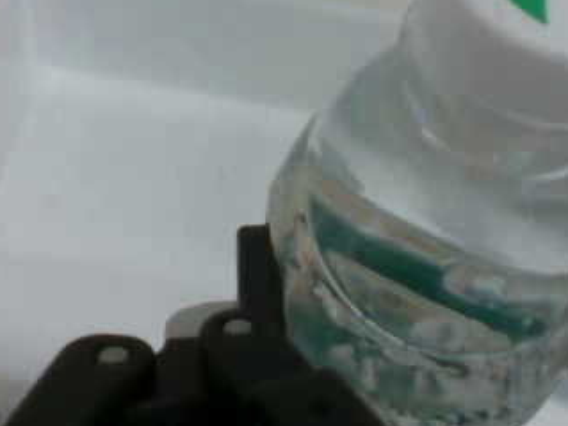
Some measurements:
[request] From the camera, how far is the bottle at pixel (453, 259)?
[reply] approximately 6.0 inches
[request] What distance is the spot at (16, 66) from the camera at?
[reply] approximately 19.2 inches
[request] Need to know how much deeper the spot at (244, 164) is than the spot at (442, 147).
[reply] approximately 14.2 inches
